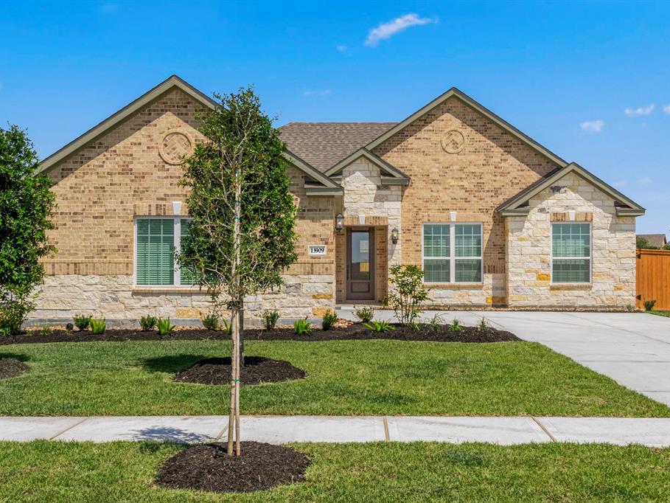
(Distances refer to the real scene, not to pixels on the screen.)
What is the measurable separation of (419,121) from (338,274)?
596 cm

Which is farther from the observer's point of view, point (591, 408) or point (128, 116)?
point (128, 116)

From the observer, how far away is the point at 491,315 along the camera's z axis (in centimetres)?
1843

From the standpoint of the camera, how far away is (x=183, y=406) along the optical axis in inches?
295

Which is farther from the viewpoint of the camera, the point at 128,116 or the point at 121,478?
the point at 128,116

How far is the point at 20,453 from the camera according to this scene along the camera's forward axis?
5.63 meters

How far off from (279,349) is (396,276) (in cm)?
400

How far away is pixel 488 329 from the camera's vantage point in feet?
46.1

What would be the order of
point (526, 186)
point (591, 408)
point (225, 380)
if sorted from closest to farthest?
point (591, 408), point (225, 380), point (526, 186)

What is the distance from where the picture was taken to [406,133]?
2098cm

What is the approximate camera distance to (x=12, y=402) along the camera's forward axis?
7690 mm

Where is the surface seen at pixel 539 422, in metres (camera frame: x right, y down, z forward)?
(2.29, 1.91, 6.83)

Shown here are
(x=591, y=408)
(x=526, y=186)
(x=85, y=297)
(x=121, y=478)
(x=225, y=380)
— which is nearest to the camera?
(x=121, y=478)

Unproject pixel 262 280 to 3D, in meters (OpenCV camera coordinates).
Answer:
(-0.80, 0.32, 6.67)

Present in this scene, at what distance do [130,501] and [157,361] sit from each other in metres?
6.42

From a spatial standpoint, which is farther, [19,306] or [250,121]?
[19,306]

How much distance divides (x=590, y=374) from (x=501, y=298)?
1113cm

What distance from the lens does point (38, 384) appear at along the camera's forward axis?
871 centimetres

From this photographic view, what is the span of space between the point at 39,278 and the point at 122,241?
508 centimetres

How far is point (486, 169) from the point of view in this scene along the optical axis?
20891mm

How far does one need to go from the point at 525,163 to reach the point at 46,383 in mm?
17055

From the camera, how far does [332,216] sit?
1534cm

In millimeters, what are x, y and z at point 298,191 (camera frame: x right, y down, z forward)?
(-926, -1511, 15328)
